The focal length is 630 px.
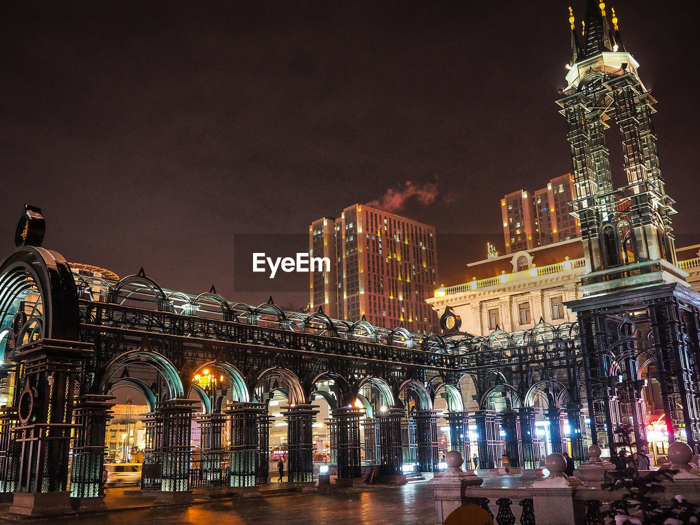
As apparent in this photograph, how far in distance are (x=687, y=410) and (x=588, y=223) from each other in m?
10.1

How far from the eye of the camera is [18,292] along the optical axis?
20.0 meters

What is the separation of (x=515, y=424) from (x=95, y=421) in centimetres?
2359

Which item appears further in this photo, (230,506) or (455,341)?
(455,341)

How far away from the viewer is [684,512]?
8.72 meters

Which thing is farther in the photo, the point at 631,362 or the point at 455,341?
the point at 455,341

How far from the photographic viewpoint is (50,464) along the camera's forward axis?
54.1 feet

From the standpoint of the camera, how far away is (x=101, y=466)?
793 inches

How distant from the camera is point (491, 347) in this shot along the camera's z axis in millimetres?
36877

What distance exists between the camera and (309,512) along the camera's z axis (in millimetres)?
16862

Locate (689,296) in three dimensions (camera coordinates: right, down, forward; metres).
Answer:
(15.21, 1.55, 28.06)

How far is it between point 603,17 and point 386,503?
94.8 ft

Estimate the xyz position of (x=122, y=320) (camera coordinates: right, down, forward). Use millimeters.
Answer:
(-7893, 2009, 21762)

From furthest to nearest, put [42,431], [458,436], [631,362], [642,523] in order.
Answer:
[458,436] > [631,362] > [42,431] > [642,523]

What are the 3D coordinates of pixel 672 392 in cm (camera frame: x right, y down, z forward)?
(1345, 542, 2609)

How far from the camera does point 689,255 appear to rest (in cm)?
4975

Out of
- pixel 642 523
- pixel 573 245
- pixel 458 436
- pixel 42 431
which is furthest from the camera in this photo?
pixel 573 245

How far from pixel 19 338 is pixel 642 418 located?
86.4 ft

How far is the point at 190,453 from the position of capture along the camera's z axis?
21831 mm

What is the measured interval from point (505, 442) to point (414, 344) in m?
8.00

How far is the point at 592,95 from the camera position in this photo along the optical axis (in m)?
32.8

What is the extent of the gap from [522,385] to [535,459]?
165 inches

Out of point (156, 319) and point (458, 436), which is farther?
point (458, 436)
